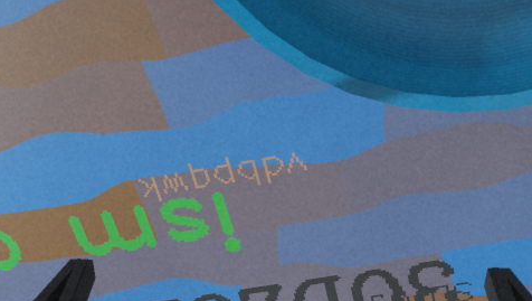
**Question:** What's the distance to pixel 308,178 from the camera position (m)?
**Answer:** Pixel 308,178 appears at a camera distance of 0.170 m.

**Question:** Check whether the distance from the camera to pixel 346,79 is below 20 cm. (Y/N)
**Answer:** Y.

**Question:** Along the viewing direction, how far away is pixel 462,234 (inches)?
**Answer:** The distance from the camera to pixel 462,234 is 6.9 in.

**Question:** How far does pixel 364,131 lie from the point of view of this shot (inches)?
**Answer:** Seen from the camera, pixel 364,131 lies at a depth of 6.4 in.

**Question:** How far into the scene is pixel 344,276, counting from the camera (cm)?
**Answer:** From the lens, pixel 344,276 is about 18.5 cm away.

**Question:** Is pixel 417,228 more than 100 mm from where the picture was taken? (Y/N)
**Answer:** Y.

